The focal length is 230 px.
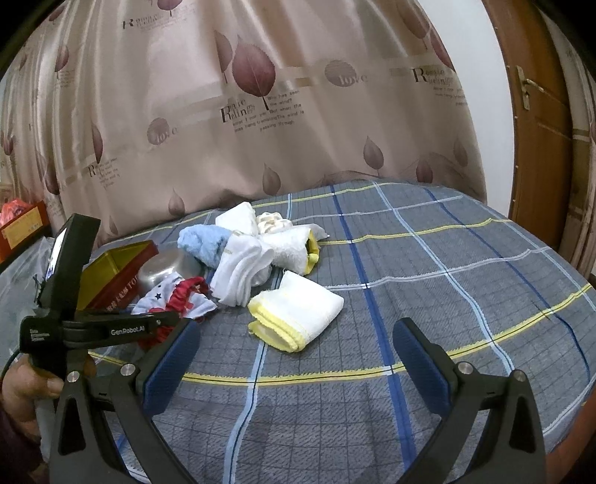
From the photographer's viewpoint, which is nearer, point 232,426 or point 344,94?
point 232,426

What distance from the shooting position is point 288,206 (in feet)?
1.69

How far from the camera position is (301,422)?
0.395 feet

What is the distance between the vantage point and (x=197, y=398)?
14.4cm

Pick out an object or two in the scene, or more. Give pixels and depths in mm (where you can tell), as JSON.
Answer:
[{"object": "grey plaid table cover", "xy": [447, 279], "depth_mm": 216}, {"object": "leaf-print curtain", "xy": [298, 111], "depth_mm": 427}, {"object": "yellow-edged cloth", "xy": [298, 312], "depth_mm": 185}, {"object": "wooden door", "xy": [536, 130]}]

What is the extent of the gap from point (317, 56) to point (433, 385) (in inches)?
24.10

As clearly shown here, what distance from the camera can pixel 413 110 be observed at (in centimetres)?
45.2

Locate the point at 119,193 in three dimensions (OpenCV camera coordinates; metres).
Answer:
(-0.560, -0.187, 0.545)

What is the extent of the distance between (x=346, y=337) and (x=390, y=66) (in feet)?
2.01

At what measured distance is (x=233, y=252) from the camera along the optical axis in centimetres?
25.0

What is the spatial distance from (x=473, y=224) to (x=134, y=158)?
2.725 feet

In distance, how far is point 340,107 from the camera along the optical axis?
18.18 inches

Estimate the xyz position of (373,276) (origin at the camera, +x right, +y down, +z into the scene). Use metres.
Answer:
(0.087, 0.027, 0.250)

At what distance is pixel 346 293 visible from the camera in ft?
0.77

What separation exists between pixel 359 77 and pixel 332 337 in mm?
565

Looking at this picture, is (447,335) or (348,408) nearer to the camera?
(348,408)

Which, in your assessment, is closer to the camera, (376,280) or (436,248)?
(376,280)

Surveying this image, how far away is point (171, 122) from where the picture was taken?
47.4 centimetres
